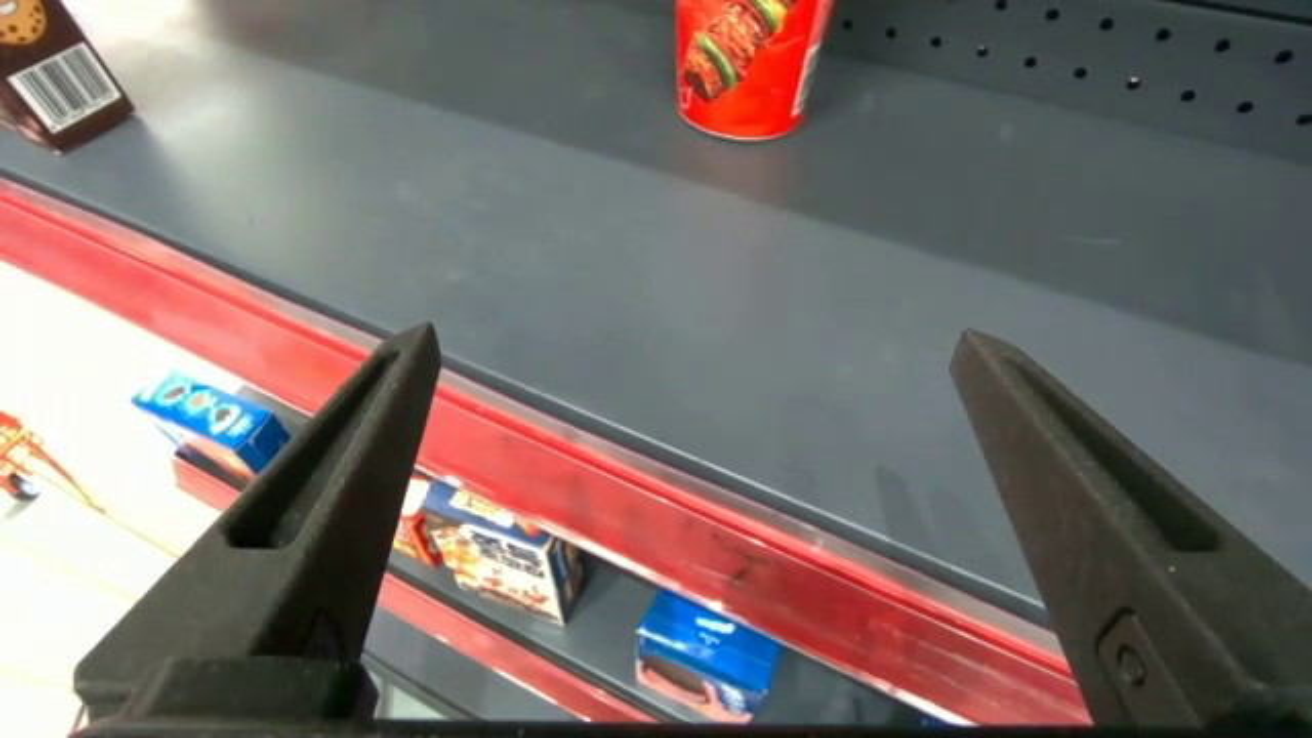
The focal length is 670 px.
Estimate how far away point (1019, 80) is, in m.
0.356
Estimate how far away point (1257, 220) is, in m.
0.294
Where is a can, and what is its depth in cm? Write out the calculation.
Location: (749, 42)
Endpoints: (677, 70), (812, 70)
Size in pixels = 812 - 677 = 135 px
Physical size ~ 6.3 cm
Distance = focal length * physical size / size in pixels = 670 * 6.3 / 135 = 31.3 cm
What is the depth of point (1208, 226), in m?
0.291
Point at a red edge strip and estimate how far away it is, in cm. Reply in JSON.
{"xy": [909, 644], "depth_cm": 19.9}
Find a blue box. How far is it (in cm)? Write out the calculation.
Location: (708, 659)
Endpoints: (640, 629), (767, 691)
Size in pixels = sqrt((767 - 640)**2 + (691 - 629)**2) = 141 px
Physical size ~ 9.1 cm
Distance = focal length * physical size / size in pixels = 670 * 9.1 / 141 = 43.2 cm
